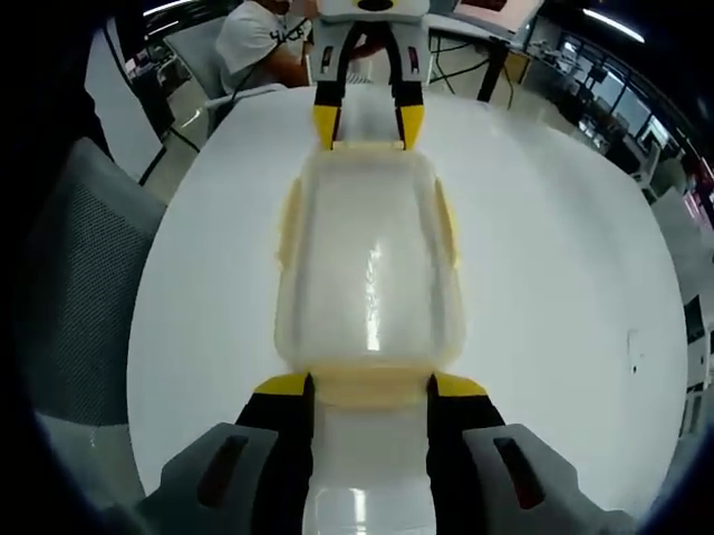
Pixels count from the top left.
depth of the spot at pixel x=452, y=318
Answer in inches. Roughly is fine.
6
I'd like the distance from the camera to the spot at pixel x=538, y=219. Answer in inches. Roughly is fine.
8
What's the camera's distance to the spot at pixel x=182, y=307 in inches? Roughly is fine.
6
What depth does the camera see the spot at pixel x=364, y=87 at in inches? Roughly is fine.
12
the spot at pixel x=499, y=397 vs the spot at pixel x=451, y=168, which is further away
spot at pixel x=451, y=168
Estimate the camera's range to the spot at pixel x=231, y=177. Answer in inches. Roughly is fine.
9
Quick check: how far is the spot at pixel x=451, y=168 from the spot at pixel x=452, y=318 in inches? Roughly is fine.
6
